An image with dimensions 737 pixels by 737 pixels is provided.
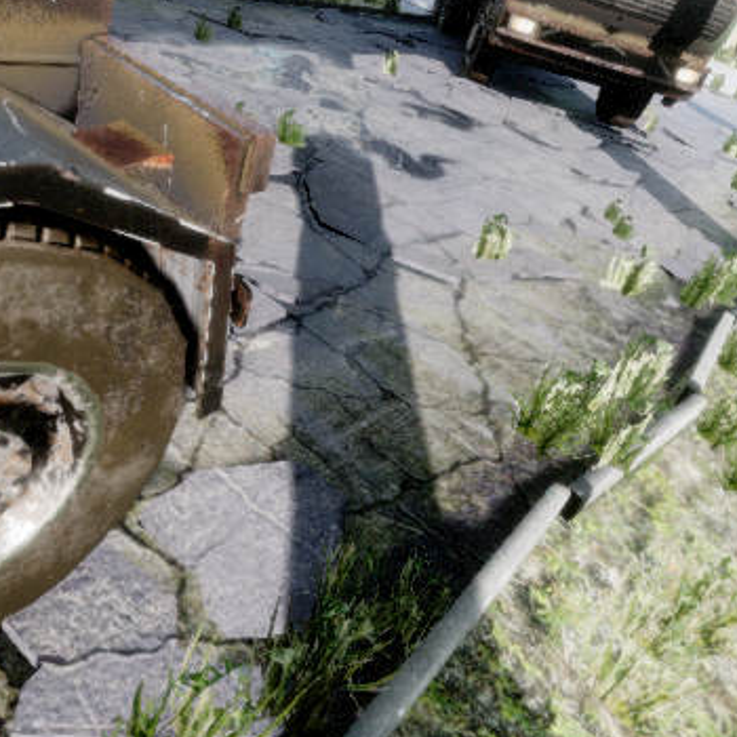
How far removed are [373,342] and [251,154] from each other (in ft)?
7.30

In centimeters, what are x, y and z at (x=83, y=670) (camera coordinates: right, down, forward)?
(-77, 79, 185)

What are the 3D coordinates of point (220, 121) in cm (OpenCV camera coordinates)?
(-34, -57, 148)

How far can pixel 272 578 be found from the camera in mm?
2279

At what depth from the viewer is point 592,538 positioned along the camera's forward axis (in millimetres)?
2993

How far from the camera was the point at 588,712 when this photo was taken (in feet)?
7.69

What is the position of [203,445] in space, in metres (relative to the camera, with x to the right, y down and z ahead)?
(-0.66, 0.29, 2.69)

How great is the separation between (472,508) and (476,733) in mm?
899

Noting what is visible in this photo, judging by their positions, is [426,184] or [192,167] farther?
[426,184]

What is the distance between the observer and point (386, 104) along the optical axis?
7806 mm

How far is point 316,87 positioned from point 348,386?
545cm

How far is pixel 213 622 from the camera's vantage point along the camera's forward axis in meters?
2.15

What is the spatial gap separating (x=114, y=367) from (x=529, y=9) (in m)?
8.75

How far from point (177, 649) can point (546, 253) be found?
14.1 feet

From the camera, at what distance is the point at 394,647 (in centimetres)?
229

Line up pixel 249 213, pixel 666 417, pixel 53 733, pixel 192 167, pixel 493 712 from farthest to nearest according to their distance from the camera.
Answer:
pixel 249 213
pixel 666 417
pixel 493 712
pixel 53 733
pixel 192 167

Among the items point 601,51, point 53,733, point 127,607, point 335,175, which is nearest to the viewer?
point 53,733

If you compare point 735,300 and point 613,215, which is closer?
point 735,300

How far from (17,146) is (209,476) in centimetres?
159

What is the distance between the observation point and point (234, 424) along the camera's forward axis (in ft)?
9.31

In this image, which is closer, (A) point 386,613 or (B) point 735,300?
(A) point 386,613

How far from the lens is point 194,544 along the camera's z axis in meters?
2.31

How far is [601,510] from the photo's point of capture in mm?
3149
